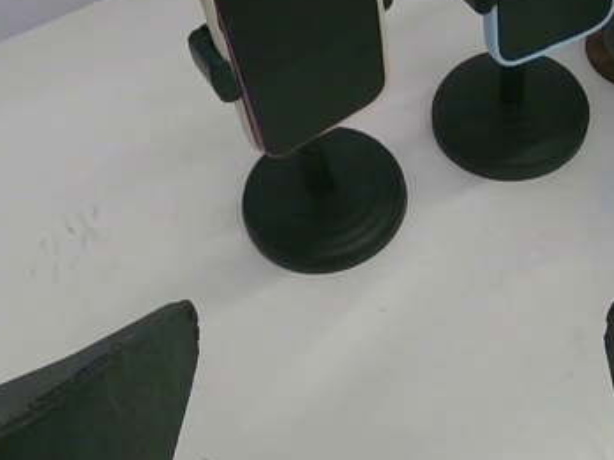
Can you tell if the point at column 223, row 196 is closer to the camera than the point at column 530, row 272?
no
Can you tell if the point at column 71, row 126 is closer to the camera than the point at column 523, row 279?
no
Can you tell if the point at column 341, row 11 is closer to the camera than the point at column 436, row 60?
yes
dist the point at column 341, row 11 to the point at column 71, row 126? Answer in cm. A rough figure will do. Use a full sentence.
The distance from the point at column 341, row 11 to the point at column 71, row 126 is 34 centimetres.
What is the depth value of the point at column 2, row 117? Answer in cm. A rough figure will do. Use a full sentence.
The depth at the point at column 2, row 117 is 59 centimetres.
